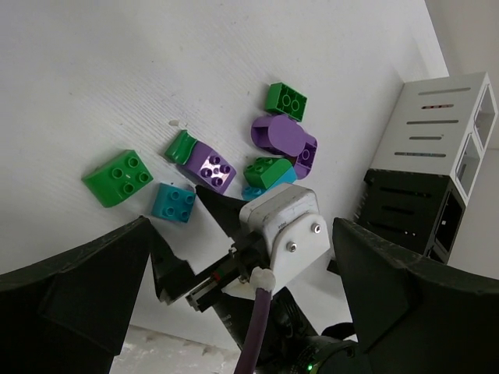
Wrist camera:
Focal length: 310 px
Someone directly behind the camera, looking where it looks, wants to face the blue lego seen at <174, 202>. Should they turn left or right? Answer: Left.
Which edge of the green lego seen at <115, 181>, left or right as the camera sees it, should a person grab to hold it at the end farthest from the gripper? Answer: Left.
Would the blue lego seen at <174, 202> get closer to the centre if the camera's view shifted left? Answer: Yes.
